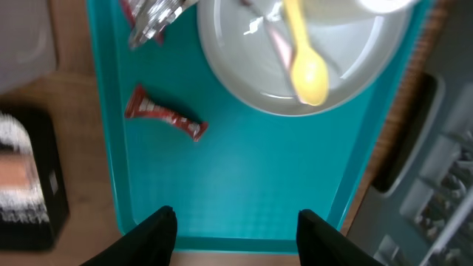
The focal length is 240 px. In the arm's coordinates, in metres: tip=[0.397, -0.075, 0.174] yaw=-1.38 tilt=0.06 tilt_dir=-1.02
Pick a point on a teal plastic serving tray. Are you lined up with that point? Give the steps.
Teal plastic serving tray: pixel (271, 165)
Going straight down, the gripper lands at: (228, 94)
Gap right in the picture ≈ 0.053 m
Gap up in the picture ≈ -0.093 m
Picture right, in the arm's axes = (cos(yaw), sin(yaw)) = (cos(-1.38), sin(-1.38)) = (0.190, -0.982)
Picture up, in the arm's axes = (-sin(yaw), cos(yaw)) = (0.982, 0.190)
Move = gap right × picture right + gap up × picture up = 0.053 × (0.190, -0.982) + (-0.093) × (0.982, 0.190) = (-0.081, -0.070) m
New position = tip + move = (0.397, -0.075) + (-0.081, -0.070) = (0.316, -0.145) m
Distance to move = √((-0.081)² + (-0.070)²) = 0.107 m
Lined up (within 0.02 m)? 0.107 ≥ 0.02, so no
